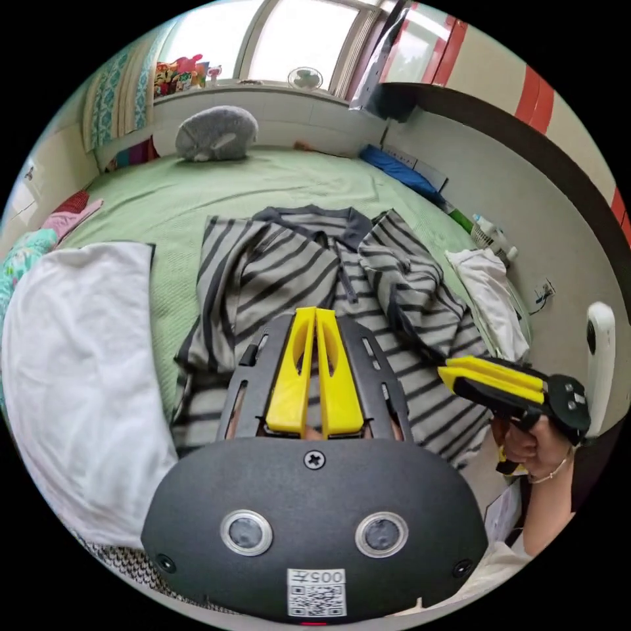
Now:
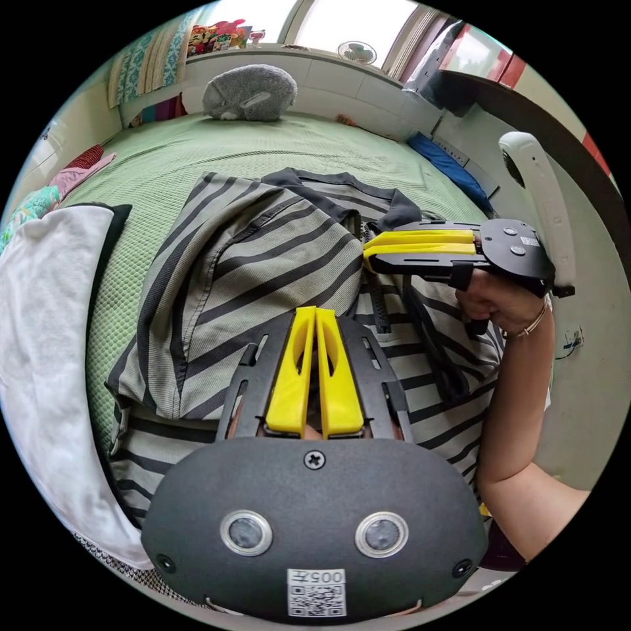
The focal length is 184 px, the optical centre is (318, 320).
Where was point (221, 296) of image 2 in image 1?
[248, 295]
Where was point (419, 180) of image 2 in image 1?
[372, 193]
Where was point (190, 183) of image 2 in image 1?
[197, 225]
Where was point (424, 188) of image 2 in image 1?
[376, 199]
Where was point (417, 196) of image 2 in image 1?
[370, 209]
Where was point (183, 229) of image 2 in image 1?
[211, 258]
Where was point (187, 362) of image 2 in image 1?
[234, 336]
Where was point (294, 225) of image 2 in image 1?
[283, 247]
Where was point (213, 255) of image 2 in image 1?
[238, 271]
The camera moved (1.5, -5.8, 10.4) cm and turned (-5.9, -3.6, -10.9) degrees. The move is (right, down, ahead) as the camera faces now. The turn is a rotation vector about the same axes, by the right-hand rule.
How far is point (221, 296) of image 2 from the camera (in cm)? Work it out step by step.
Match in image 1: (248, 295)
Lens distortion: too large to triangulate
Depth ≈ 16.1 cm
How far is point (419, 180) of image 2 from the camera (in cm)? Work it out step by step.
Match in image 1: (372, 193)
Lens distortion: too large to triangulate
Depth ≈ 48.7 cm
